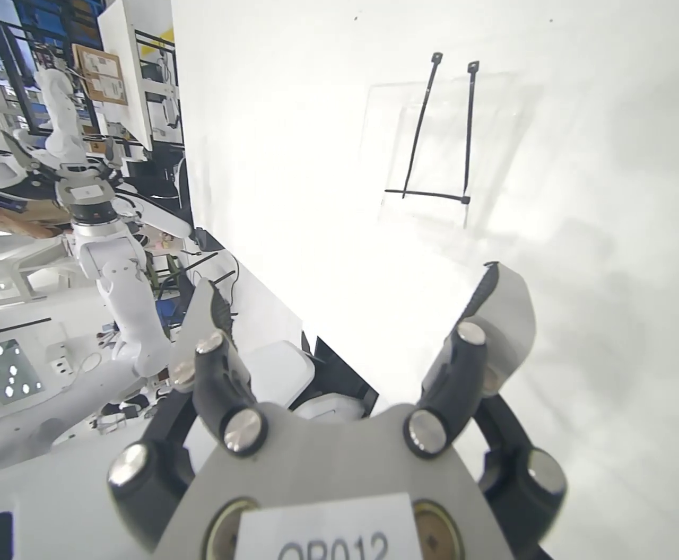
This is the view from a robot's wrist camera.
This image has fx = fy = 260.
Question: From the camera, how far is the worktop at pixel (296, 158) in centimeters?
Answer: The camera is 30.7 cm from the worktop at pixel (296, 158).

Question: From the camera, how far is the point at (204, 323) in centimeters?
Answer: The camera is 9.4 cm from the point at (204, 323).

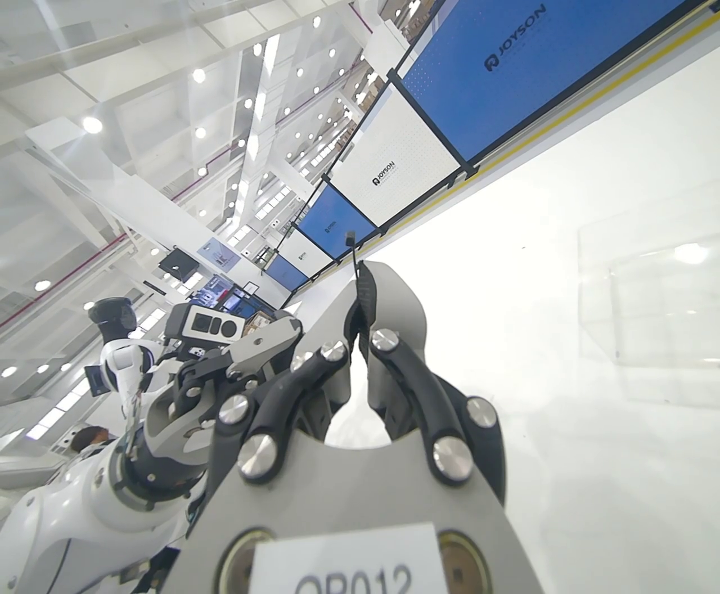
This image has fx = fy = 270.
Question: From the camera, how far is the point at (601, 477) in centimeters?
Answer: The camera is 13.0 cm from the point at (601, 477).

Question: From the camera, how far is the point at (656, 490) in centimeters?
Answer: The camera is 11.4 cm from the point at (656, 490).

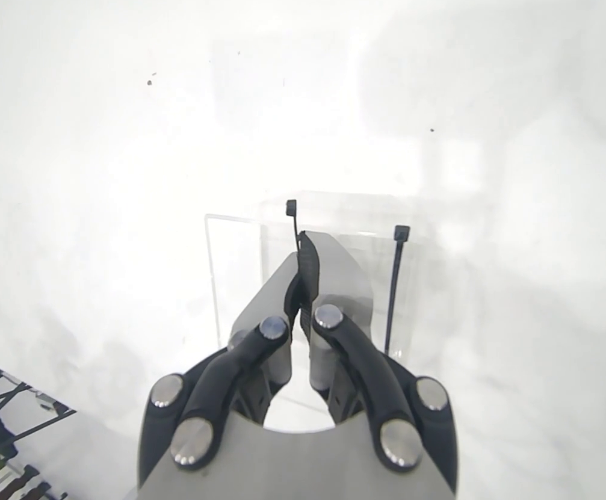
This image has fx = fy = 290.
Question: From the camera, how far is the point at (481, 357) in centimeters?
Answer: The camera is 13.2 cm from the point at (481, 357).

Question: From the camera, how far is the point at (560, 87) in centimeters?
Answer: The camera is 9.4 cm from the point at (560, 87).

